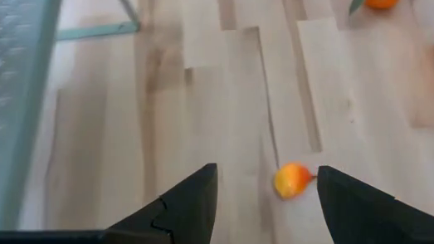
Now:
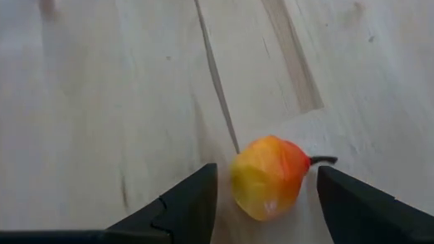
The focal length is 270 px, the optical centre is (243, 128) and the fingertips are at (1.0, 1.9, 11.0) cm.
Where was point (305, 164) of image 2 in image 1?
[309, 178]
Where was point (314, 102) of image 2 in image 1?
[319, 148]
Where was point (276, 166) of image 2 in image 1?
[295, 177]
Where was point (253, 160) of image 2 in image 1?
[285, 173]
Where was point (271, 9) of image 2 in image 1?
[304, 96]
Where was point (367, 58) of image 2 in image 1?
[348, 130]
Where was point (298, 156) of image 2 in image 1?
[307, 173]
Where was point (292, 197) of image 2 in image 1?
[301, 190]
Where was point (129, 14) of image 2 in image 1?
[231, 88]
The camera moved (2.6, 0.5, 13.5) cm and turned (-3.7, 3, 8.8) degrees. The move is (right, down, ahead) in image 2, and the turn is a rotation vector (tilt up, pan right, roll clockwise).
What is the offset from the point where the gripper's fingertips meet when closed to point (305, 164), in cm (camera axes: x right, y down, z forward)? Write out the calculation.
Same point in image 1: (309, 178)
Lens distortion: small
With the camera's turn undone = (309, 178) rotated by (3.7, -3, -8.8) degrees = (299, 150)
Disparity in y = 150 - 164 = -14 px
Pixels from centre = 150 - 128 = 22 px
Depth = (focal length * move down - pixels from centre * move ahead) / disparity = (270 * 0.5 - 22 * 13.5) / (-14) = (135 - 297) / (-14) = -162 / (-14) = 11.6 cm
Right of the camera = (x - centre x) * depth / focal length = (305 - 243) * 11.6 / 270 = 2.7 cm
Down from the camera = (y - centre y) * depth / focal length = (164 - 128) * 11.6 / 270 = 1.5 cm
From the fingertips = (right, down, depth) - fingertips = (2.7, 1.5, 11.6) - (1.0, 1.9, 11.0) = (1.7, -0.4, 0.6) cm
Between the fingers? maybe
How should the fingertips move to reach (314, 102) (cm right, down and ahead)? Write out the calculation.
Same point in image 1: (319, 148)
Lens distortion: small
With the camera's turn undone = (319, 148) rotated by (3.7, -3, -8.8) degrees = (305, 120)
Disparity in y = 120 - 102 = 18 px
Pixels from centre = 120 - 128 = -8 px
Depth = (focal length * move down - pixels from centre * move ahead) / disparity = (270 * 0.5 - (-8) * 13.5) / 18 = (135 - (-108)) / 18 = 243 / 18 = 13.5 cm
Right of the camera = (x - centre x) * depth / focal length = (314 - 243) * 13.5 / 270 = 3.5 cm
Down from the camera = (y - centre y) * depth / focal length = (102 - 128) * 13.5 / 270 = -1.3 cm
From the fingertips = (right, down, depth) - fingertips = (3.5, -1.3, 13.5) - (1.0, 1.9, 11.0) = (2.5, -3.2, 2.5) cm
Between the fingers? no
